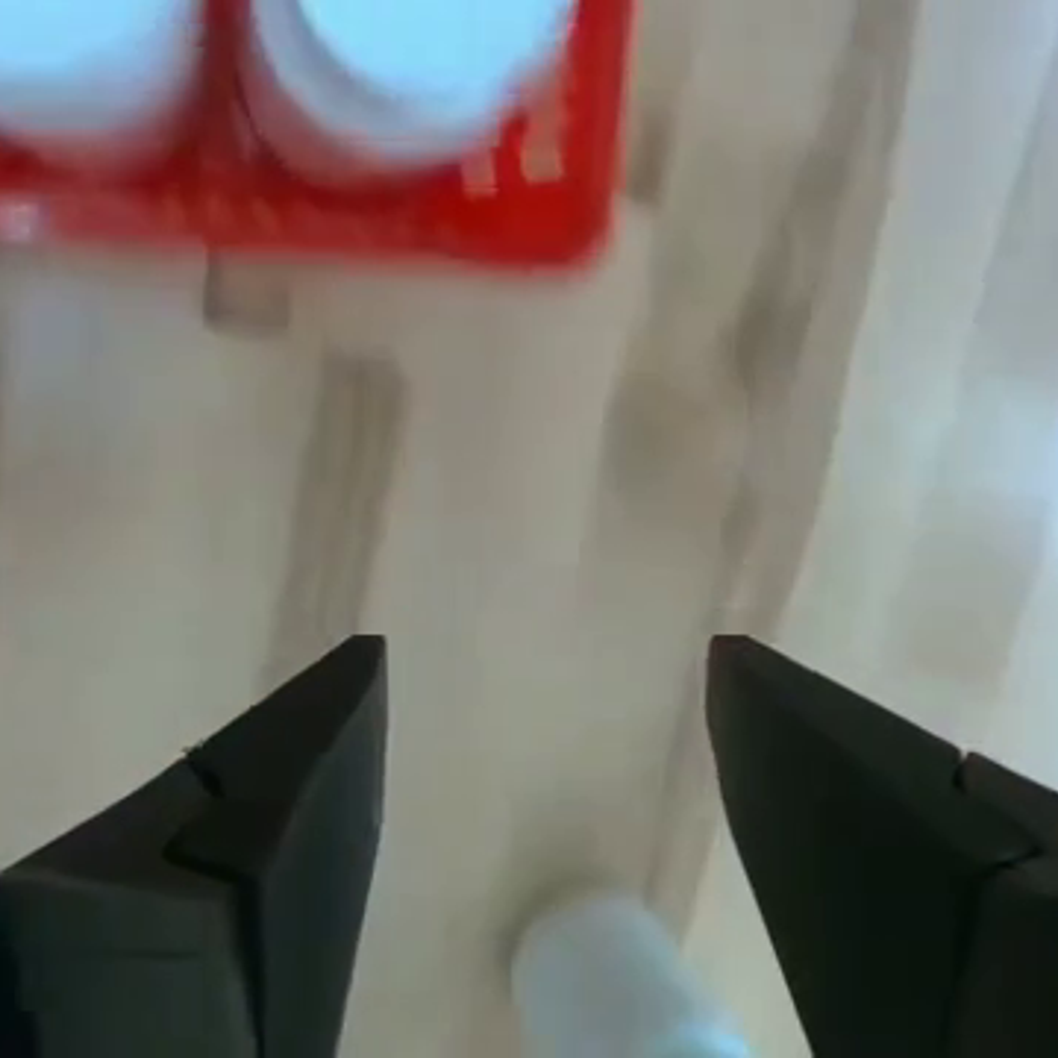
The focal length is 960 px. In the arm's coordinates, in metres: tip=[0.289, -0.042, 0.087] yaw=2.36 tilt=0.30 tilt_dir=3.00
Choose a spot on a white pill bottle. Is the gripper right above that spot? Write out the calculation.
White pill bottle: at (389, 83)
Where the gripper would land: (414, 533)
Offset right in the image ~ -0.017 m
Offset up in the image ~ 0.069 m
Image right, in the arm's axes = (cos(yaw), sin(yaw)) = (cos(2.36), sin(2.36)) = (-0.710, 0.704)
Image up, in the arm's axes = (-sin(yaw), cos(yaw)) = (-0.704, -0.710)
Move = offset right * image right + offset up * image up = -0.017 * (-0.710, 0.704) + 0.069 * (-0.704, -0.710) = (-0.037, -0.061) m
Target = tip + move = (0.289, -0.042) + (-0.037, -0.061) = (0.252, -0.103) m
Length of the move = sqrt((-0.037)**2 + (-0.061)**2) = 0.071 m
Lined up (within 0.02 m)? 0.071 >= 0.02, so no
